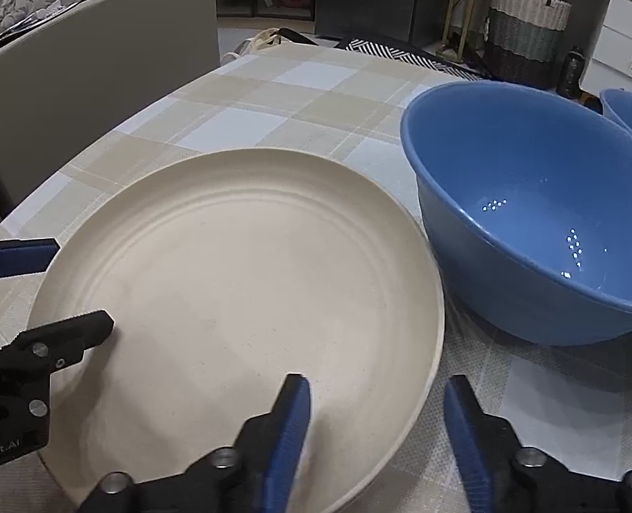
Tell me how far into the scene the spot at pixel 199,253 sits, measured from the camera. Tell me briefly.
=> The depth is 21 cm.
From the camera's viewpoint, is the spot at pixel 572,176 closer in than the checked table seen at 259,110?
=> Yes.
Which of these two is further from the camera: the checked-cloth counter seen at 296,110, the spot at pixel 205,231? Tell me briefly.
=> Looks like the checked-cloth counter seen at 296,110.
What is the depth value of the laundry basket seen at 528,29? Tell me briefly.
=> Looks like 117 cm.
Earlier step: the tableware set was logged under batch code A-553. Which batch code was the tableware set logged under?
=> The tableware set was logged under batch code A-553.
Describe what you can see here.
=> An empty beige plate and a blue bowl sit on a table with a checked cloth, with black and blue gripper fingers reaching in from the edges.
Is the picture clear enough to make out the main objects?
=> Yes, the main objects are easy to make out, though the image is a little soft.
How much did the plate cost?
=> Can't tell from the photo.
